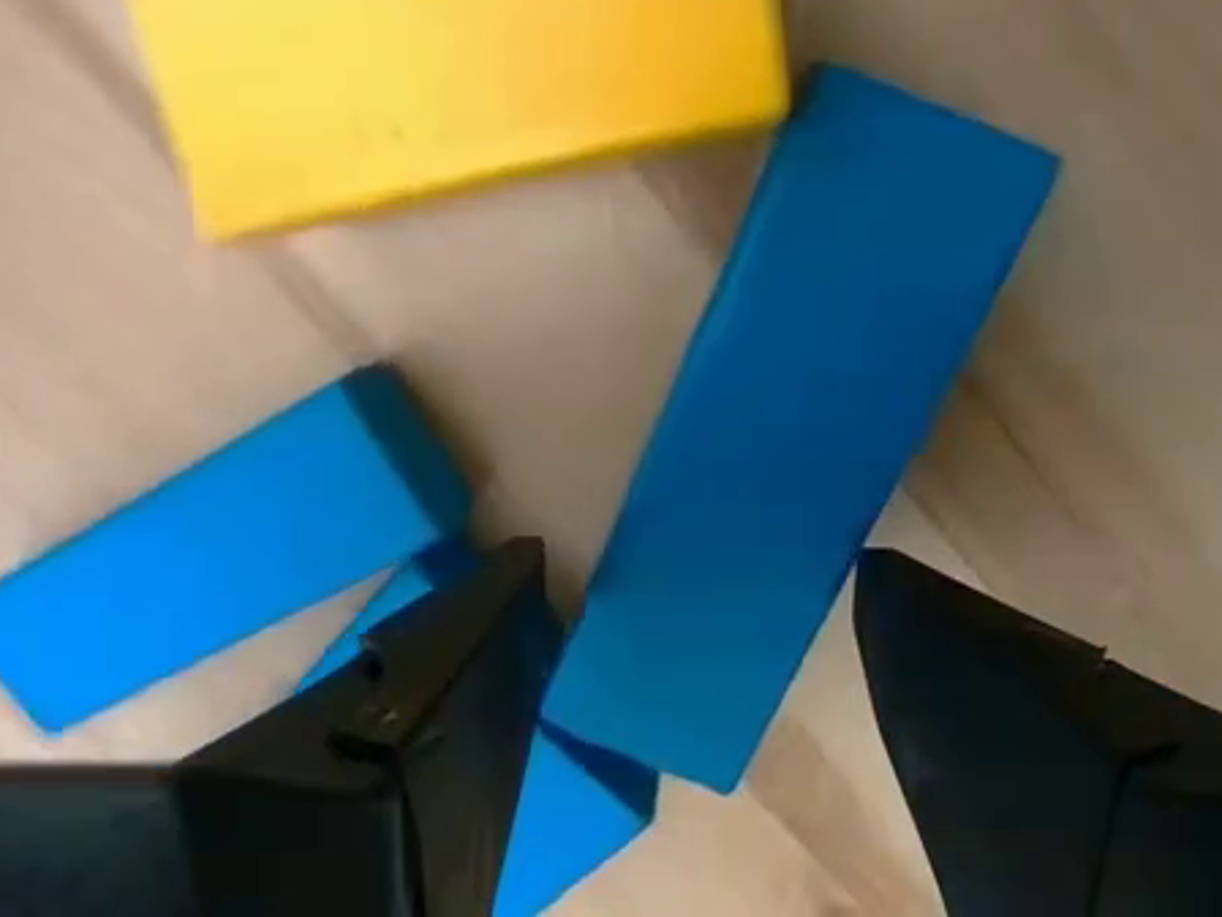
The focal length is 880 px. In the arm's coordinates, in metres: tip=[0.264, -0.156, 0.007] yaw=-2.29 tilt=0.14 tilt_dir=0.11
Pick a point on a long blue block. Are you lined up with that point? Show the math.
Long blue block: at (806, 401)
Where the gripper would land: (717, 589)
Gap right in the image ≈ 0.009 m
Gap up in the image ≈ 0.026 m
Image right, in the arm's axes = (cos(yaw), sin(yaw)) = (cos(-2.29), sin(-2.29)) = (-0.659, -0.752)
Image up, in the arm's axes = (-sin(yaw), cos(yaw)) = (0.752, -0.659)
Move = gap right × image right + gap up × image up = 0.009 × (-0.659, -0.752) + 0.026 × (0.752, -0.659) = (0.014, -0.024) m
Goal = tip + move = (0.264, -0.156) + (0.014, -0.024) = (0.278, -0.180) m
Length of the move = √(0.014² + (-0.024)²) = 0.028 m
Lined up (within 0.02 m)? 0.028 ≥ 0.02, so no
